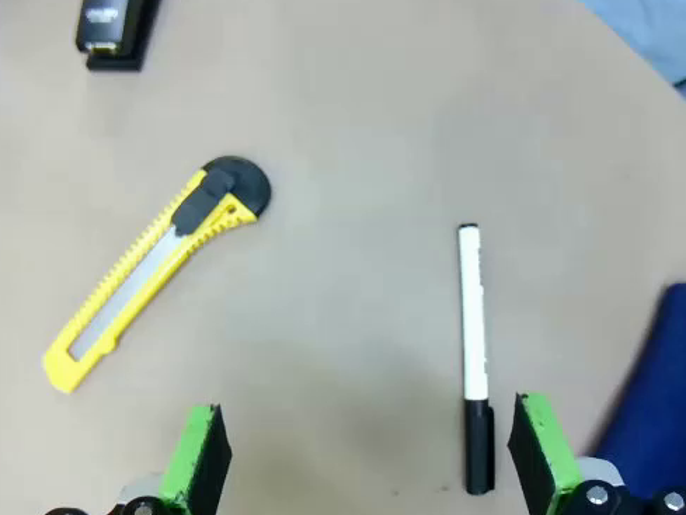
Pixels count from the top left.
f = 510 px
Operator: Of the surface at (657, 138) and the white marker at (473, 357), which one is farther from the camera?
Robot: surface at (657, 138)
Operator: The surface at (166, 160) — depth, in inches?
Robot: 10
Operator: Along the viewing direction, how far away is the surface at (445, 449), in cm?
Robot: 24
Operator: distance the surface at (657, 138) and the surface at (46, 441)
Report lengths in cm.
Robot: 40
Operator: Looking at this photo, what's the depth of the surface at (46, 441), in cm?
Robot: 22
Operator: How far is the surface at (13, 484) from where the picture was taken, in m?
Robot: 0.21
